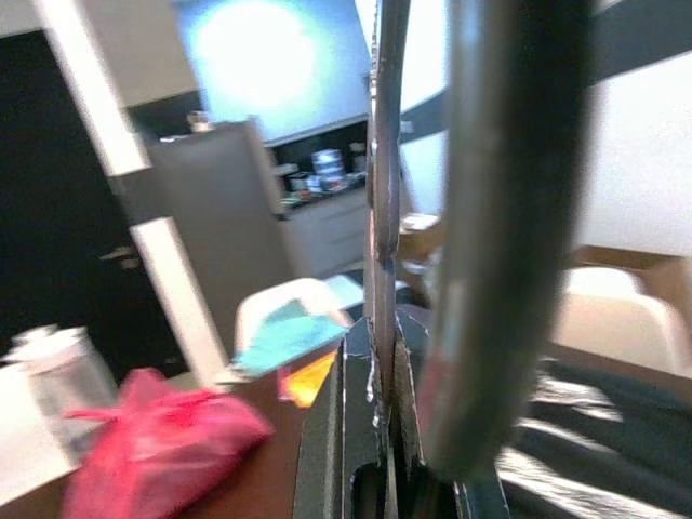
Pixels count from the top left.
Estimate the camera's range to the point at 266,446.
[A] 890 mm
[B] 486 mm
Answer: B
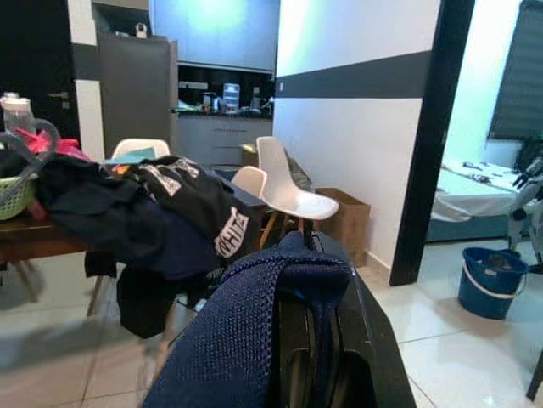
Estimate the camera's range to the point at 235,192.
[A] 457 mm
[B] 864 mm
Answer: B
